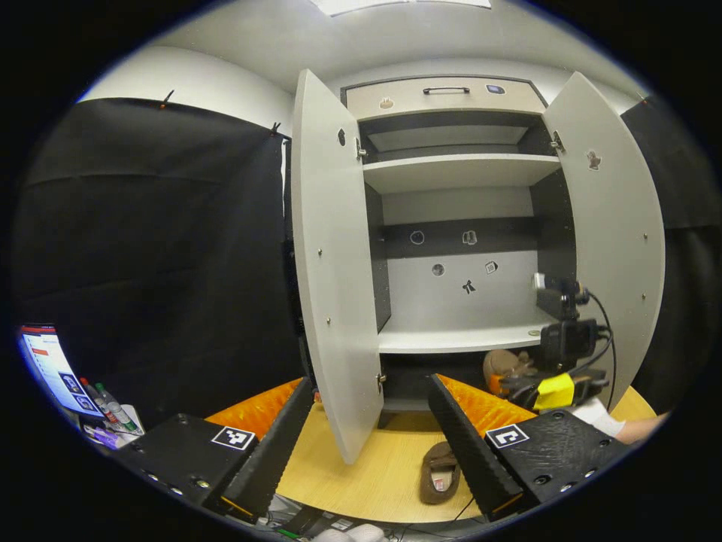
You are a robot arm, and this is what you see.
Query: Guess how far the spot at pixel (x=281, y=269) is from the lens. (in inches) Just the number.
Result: 40
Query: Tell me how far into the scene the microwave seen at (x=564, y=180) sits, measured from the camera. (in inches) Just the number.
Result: No microwave in view
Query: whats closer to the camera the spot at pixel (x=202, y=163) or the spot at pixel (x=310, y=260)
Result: spot at pixel (x=310, y=260)
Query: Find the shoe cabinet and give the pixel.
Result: (x=450, y=174)
